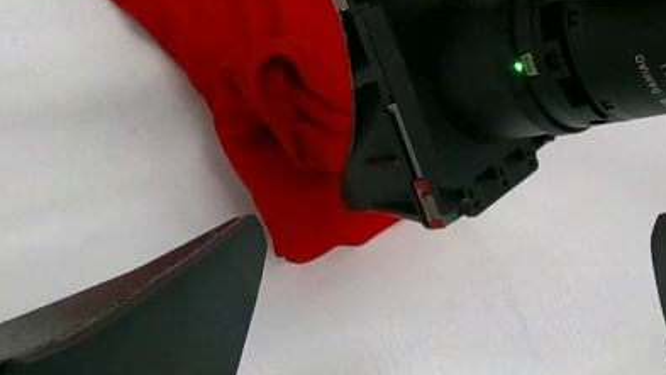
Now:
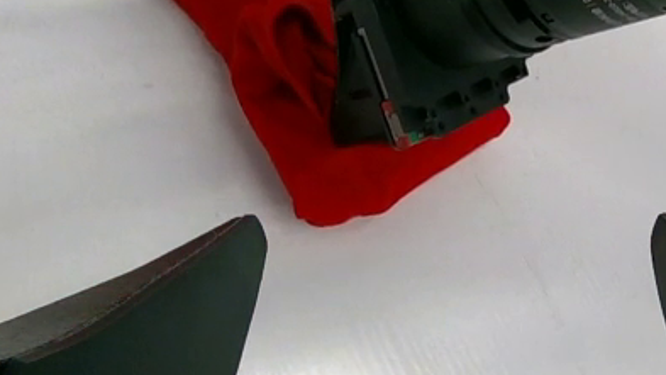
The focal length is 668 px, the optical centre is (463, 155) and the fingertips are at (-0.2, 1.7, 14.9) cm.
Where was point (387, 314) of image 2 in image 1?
[366, 350]
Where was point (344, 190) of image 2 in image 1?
[323, 226]
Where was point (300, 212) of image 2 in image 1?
[280, 251]
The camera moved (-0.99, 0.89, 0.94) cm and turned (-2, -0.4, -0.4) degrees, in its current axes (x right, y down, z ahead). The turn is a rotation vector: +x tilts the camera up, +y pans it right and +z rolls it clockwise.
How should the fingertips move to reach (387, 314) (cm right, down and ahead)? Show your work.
Match in image 1: (366, 350)
Lens distortion: small
Corrected for the turn = (366, 350) rotated by (2, 0.4, 0.4) degrees = (370, 324)
Shift in x = 370 - 387 = -17 px
Pixels from centre = 370 - 463 = -93 px
Depth = (focal length × move right - pixels from centre × move ahead) / shift = (668 × (-0.99) - (-93) × 0.94) / (-17) = (-661.32 - (-87.42)) / (-17) = -573.9 / (-17) = 33.8 cm
Right of the camera = (x - centre x) × depth / focal length = (387 - 463) × 33.8 / 668 = -3.8 cm
Down from the camera = (y - centre y) × depth / focal length = (314 - 155) × 33.8 / 668 = 8.0 cm
Offset = (right, down, depth) - fingertips = (-3.8, 8.0, 33.8) - (-0.2, 1.7, 14.9) = (-3.6, 6.3, 18.9) cm
Would the fingertips close on that exact spot? no
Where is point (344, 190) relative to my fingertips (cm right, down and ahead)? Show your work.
Match in image 1: (323, 226)
Lens distortion: small
Corrected for the turn = (323, 226) rotated by (2, 0.4, 0.4) degrees = (328, 201)
Shift in x = 328 - 344 = -16 px
Pixels from centre = 328 - 463 = -135 px
Depth = (focal length × move right - pixels from centre × move ahead) / shift = (668 × (-0.99) - (-135) × 0.94) / (-16) = (-661.32 - (-126.9)) / (-16) = -534.42 / (-16) = 33.4 cm
Right of the camera = (x - centre x) × depth / focal length = (344 - 463) × 33.4 / 668 = -6.0 cm
Down from the camera = (y - centre y) × depth / focal length = (190 - 155) × 33.4 / 668 = 1.8 cm
Offset = (right, down, depth) - fingertips = (-6.0, 1.8, 33.4) - (-0.2, 1.7, 14.9) = (-5.8, 0.1, 18.5) cm
Would the fingertips close on that exact spot? no
